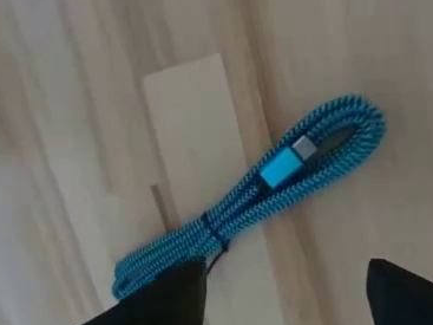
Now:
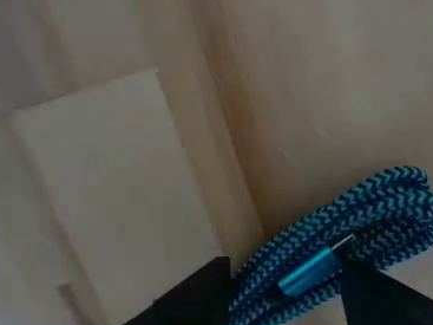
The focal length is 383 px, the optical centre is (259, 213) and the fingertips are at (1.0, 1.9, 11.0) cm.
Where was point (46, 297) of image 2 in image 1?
[143, 192]
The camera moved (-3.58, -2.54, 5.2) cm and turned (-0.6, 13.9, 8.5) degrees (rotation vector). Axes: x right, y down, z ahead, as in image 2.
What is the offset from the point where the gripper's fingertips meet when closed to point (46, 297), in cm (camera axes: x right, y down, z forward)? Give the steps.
In image 1: (143, 192)
Lens distortion: small
Corrected for the turn = (143, 192) rotated by (0.6, -13.9, -8.5) degrees = (29, 212)
Parallax in y = 212 - 297 = -85 px
Pixels from centre = 212 - 213 = -1 px
Depth = (focal length * move down - pixels from centre * move ahead) / parallax = (383 * (-2.54) - (-1) * 5.2) / (-85) = (-972.82 - (-5.2)) / (-85) = -967.62 / (-85) = 11.4 cm
Right of the camera = (x - centre x) * depth / focal length = (46 - 259) * 11.4 / 383 = -6.3 cm
Down from the camera = (y - centre y) * depth / focal length = (297 - 213) * 11.4 / 383 = 2.5 cm
Offset = (right, down, depth) - fingertips = (-6.3, 2.5, 11.4) - (1.0, 1.9, 11.0) = (-7.3, 0.6, 0.4) cm
Between the fingers? no
